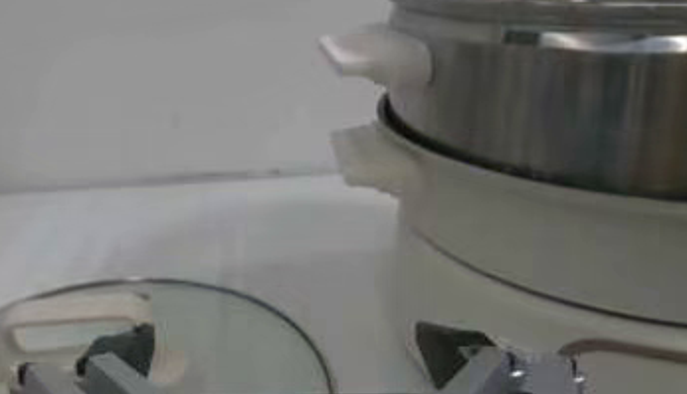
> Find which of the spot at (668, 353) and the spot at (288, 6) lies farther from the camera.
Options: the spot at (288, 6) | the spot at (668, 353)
the spot at (288, 6)
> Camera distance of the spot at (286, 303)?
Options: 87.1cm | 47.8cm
47.8cm
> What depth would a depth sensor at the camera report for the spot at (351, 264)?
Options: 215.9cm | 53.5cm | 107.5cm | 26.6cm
53.5cm
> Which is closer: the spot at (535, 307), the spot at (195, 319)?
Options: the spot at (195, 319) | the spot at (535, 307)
the spot at (535, 307)
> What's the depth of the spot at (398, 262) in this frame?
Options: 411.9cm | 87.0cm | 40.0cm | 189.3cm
40.0cm
